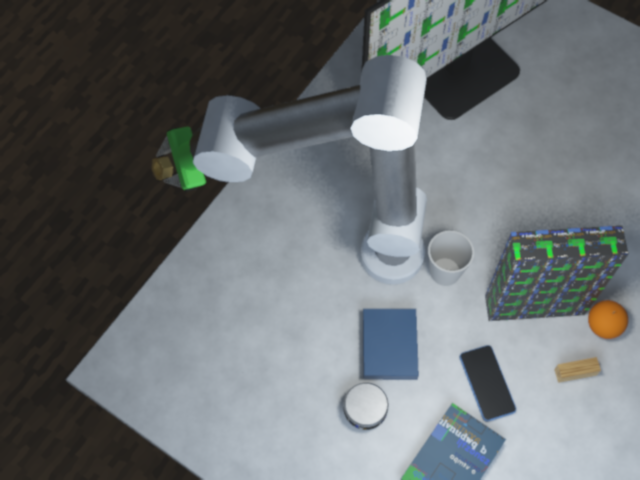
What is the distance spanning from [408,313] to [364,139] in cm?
52.4

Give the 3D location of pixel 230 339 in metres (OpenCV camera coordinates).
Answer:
(-0.176, 0.196, 1.855)

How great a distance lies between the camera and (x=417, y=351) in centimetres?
181.0

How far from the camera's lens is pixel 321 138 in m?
1.454

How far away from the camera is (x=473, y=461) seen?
1.722 metres

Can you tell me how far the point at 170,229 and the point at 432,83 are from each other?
1.159 meters

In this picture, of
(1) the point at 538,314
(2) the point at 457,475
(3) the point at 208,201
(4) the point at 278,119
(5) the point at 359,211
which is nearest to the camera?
(4) the point at 278,119

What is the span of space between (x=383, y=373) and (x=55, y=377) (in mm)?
1316

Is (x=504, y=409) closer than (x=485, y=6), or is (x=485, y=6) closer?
(x=504, y=409)

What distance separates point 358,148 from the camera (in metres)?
2.031

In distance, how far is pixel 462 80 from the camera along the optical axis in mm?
2089

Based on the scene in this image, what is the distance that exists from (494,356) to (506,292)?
6.56 inches

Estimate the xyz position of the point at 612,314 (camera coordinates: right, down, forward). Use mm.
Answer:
(558, 142, 1794)

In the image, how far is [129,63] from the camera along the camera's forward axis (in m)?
3.202

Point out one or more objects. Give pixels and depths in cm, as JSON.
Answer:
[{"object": "block", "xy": [577, 369], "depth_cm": 178.7}, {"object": "box", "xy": [390, 344], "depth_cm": 181.7}]

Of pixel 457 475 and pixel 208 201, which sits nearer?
pixel 457 475

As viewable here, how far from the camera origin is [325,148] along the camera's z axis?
6.667 ft

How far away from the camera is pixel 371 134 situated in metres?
1.406
